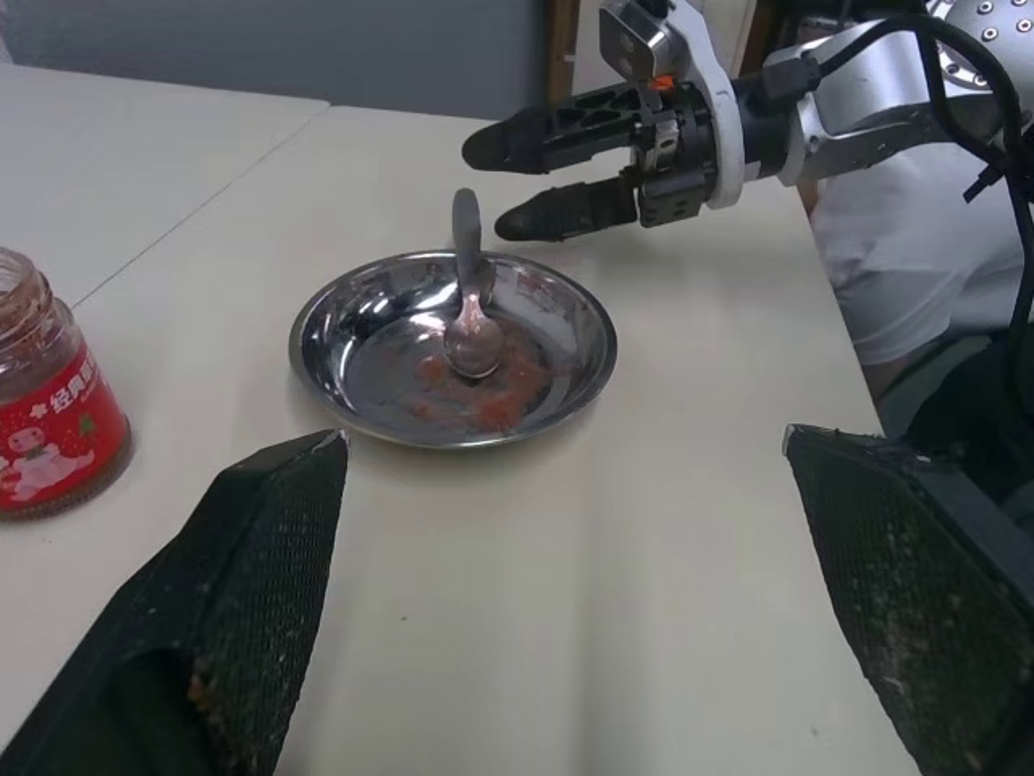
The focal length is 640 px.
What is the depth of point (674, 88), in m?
0.288
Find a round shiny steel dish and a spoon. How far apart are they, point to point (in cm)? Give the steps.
Round shiny steel dish: at (367, 354), depth ≈ 29.0 cm
Spoon: at (475, 338), depth ≈ 29.0 cm
Difference in the image plane ≈ 5.0 cm
Depth difference = 29.0 - 29.0 = 0.0 cm
Total distance = √(difference in the image plane² + depth difference²) = √(5.0² + 0.0²) = 5.0 cm
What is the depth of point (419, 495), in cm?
23.7
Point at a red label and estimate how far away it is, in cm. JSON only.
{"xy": [62, 432], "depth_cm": 20.9}
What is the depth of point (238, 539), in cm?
6.6
